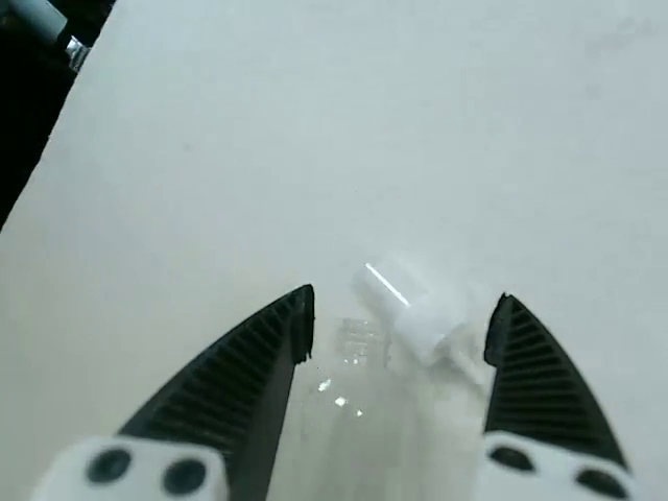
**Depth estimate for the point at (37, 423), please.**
roughly 0.259 metres

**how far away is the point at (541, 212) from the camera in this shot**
roughly 0.167 metres

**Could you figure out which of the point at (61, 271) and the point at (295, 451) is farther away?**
the point at (61, 271)

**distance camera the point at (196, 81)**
roughly 0.233 metres

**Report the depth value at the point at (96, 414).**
roughly 0.240 metres

